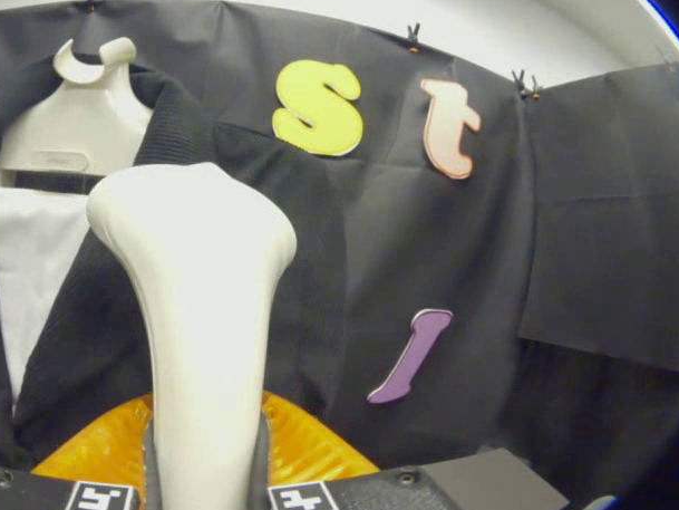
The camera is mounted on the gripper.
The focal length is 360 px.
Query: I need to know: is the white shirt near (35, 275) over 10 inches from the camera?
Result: no
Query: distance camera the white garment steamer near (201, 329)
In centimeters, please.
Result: 10.6 centimeters
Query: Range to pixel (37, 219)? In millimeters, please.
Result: 160 millimeters
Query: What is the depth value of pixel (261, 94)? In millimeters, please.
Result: 670 millimeters
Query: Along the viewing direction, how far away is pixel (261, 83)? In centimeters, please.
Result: 66.8 centimeters
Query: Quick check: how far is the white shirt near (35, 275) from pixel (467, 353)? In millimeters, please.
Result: 962 millimeters
